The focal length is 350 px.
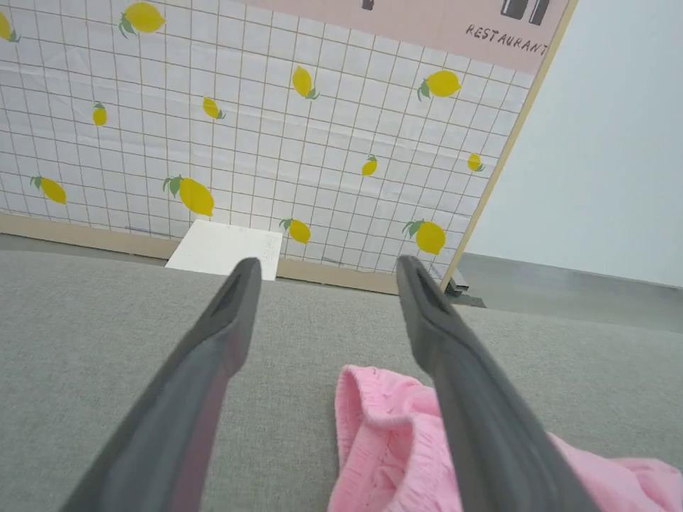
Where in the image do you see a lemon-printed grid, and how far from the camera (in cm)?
[218,128], 71.0 cm

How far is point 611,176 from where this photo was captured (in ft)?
3.46

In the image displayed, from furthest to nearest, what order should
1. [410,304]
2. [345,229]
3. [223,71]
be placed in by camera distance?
[345,229] → [223,71] → [410,304]

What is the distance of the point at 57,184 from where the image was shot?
74.7 cm

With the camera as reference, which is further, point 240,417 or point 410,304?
point 240,417

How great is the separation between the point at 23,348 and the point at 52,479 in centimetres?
11.0

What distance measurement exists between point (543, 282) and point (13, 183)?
61.48 inches

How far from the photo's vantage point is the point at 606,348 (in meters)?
0.41

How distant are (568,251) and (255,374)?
4.095 feet

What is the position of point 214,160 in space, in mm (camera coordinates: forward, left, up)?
(748, 284, 214)

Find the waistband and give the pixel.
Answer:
(375, 427)

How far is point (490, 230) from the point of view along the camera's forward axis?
112.7cm

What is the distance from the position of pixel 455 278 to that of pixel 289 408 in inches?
33.62

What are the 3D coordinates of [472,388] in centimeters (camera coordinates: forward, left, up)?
(6.9, -2.5, -2.5)

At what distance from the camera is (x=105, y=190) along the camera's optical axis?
0.77 meters

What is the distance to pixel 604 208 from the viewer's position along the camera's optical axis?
3.660 feet

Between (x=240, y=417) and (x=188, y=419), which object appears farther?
(x=240, y=417)

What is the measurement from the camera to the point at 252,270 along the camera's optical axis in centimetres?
9.9

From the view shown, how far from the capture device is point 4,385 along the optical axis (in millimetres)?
207
